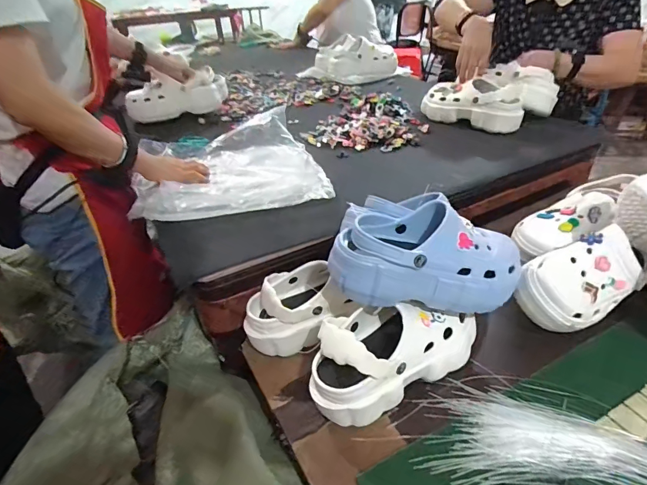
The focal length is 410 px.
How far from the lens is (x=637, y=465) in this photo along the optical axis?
413mm

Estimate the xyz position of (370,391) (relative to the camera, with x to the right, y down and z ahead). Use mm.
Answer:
(54, 170, 462)

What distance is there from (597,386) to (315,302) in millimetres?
375

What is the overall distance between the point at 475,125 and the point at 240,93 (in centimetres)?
75.5

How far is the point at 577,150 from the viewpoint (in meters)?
0.887

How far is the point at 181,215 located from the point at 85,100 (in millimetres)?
263

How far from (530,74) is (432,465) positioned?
0.947 metres

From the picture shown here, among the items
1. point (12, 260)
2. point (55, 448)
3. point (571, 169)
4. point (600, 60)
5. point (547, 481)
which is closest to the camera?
point (547, 481)

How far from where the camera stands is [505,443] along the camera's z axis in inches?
17.59

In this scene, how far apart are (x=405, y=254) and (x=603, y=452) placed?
29.5 centimetres

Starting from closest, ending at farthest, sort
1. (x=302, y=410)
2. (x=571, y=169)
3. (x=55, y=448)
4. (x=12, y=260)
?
(x=302, y=410) < (x=55, y=448) < (x=571, y=169) < (x=12, y=260)

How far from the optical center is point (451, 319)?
532mm

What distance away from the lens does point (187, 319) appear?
756 millimetres

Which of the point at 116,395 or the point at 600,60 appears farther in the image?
the point at 600,60

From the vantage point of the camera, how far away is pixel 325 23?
6.482 ft

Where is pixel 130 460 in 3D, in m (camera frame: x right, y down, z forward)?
(-0.246, 0.278, 0.522)

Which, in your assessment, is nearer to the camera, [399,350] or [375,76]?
[399,350]

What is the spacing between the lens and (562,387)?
1.634 ft

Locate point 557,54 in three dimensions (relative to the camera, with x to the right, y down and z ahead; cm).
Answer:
(58.4, -46.8, 100.0)

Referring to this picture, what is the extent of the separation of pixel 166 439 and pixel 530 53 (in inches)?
45.78

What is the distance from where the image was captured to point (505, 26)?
123.0 centimetres

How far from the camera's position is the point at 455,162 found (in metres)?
0.843

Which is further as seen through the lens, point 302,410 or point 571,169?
point 571,169
